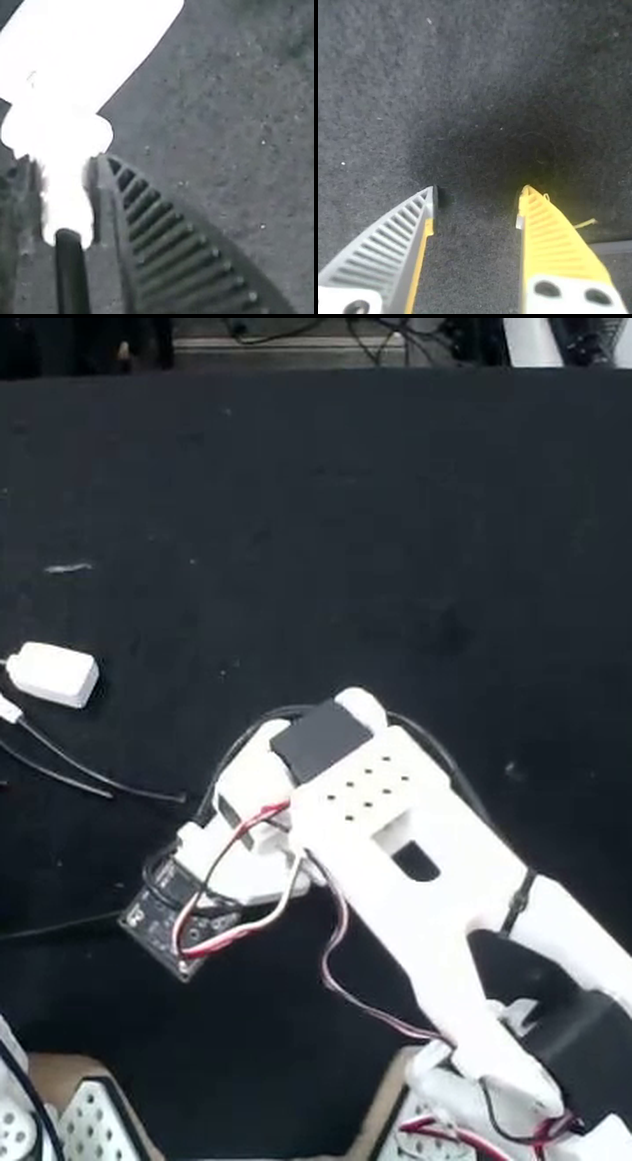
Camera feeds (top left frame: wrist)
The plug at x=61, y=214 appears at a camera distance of 12.3 centimetres.
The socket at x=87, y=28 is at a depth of 14.0 centimetres.
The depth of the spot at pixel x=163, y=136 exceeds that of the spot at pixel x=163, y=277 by 8.9 centimetres.
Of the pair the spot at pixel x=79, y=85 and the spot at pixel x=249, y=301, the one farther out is the spot at pixel x=79, y=85.
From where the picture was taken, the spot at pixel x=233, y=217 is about 21.3 centimetres away.
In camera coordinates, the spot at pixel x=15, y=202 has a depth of 11.3 centimetres.
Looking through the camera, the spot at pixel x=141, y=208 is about 11.4 centimetres away.
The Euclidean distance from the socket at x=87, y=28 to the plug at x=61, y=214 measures 4.5 centimetres.
